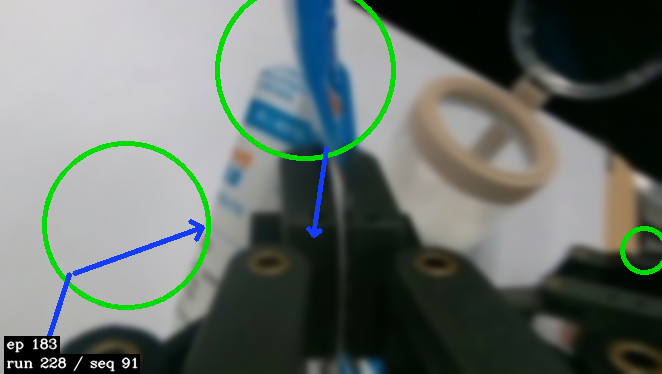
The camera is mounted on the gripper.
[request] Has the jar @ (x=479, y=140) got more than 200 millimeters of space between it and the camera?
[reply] yes
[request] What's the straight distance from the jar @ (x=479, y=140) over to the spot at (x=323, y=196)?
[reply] Straight line: 217 millimeters.
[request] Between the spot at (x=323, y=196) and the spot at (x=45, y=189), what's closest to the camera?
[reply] That would be the spot at (x=323, y=196).
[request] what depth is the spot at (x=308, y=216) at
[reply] The spot at (x=308, y=216) sits about 88 millimeters away.
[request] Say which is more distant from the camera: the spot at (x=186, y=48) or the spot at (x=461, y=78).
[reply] It's the spot at (x=186, y=48).
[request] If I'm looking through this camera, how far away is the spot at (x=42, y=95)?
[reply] That's 293 millimeters.
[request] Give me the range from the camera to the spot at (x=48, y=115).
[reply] Approximately 286 millimeters.
